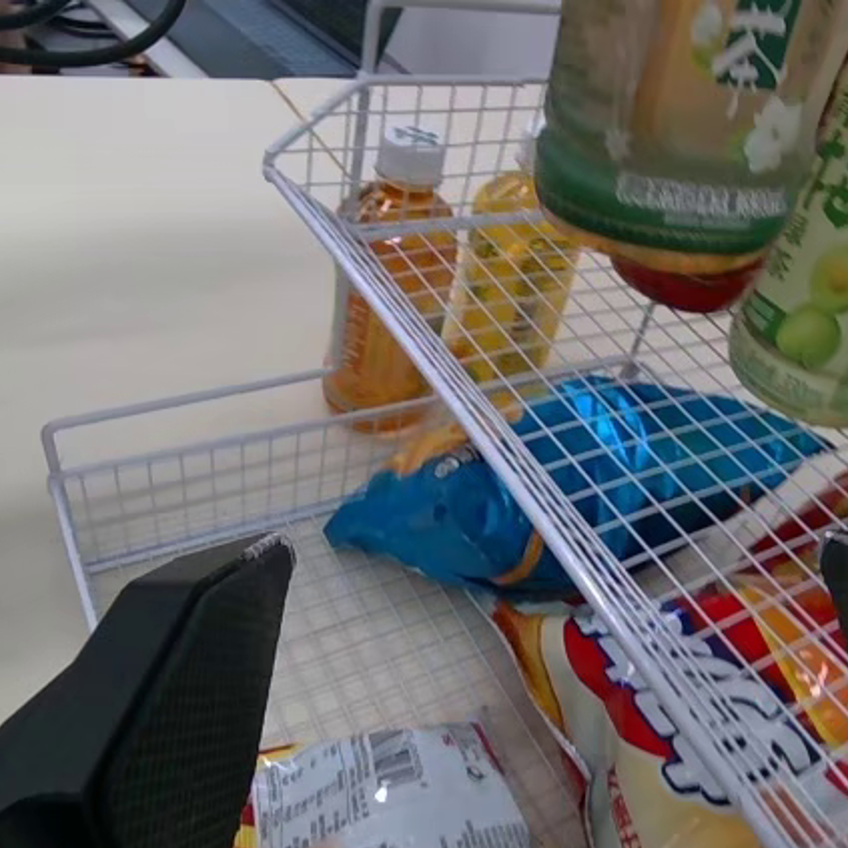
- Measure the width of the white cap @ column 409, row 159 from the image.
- 2.8 centimeters
